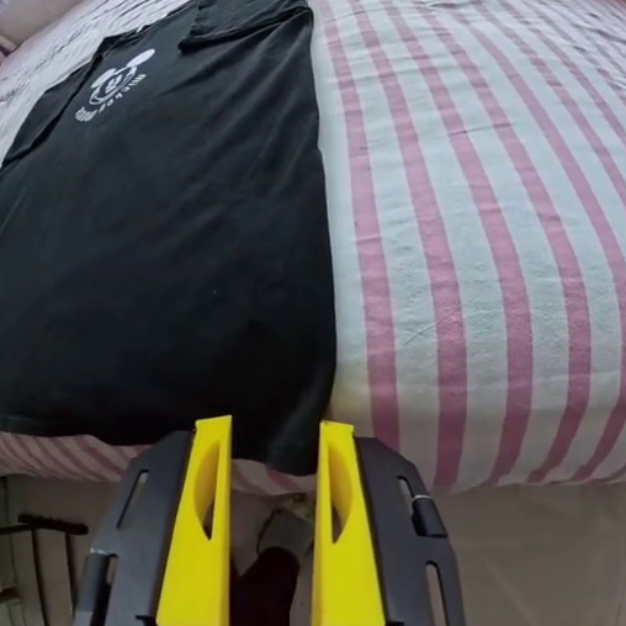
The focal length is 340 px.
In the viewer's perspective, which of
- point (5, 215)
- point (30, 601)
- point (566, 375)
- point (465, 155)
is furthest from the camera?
point (30, 601)

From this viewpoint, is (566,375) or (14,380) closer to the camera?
(566,375)

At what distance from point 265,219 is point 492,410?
8.33 inches

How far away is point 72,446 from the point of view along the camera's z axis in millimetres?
292

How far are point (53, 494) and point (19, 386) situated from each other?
1196mm

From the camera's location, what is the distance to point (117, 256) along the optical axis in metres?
0.307

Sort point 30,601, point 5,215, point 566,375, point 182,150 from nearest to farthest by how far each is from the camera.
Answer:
point 566,375 < point 182,150 < point 5,215 < point 30,601

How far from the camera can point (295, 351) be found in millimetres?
224

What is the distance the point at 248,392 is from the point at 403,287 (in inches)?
4.88

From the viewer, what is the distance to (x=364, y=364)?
21.4 centimetres

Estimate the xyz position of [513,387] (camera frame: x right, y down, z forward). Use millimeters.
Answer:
(126, 38, 195)

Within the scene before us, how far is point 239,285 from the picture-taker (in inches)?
9.91

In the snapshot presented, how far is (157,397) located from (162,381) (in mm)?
14

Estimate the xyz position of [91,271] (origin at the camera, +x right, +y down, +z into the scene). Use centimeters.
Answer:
(-21.8, -5.5, 31.1)

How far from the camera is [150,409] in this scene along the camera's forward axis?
24.3 cm

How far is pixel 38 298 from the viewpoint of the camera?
32.9cm

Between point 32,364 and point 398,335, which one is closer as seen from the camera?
point 398,335

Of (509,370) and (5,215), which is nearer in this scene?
(509,370)

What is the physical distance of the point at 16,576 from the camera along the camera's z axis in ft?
2.855

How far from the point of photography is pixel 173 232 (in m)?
0.297

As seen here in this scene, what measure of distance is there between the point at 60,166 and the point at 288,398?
524 millimetres

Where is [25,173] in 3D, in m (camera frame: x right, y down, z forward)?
(-0.513, -0.313, 0.505)

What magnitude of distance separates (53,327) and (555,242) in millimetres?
444
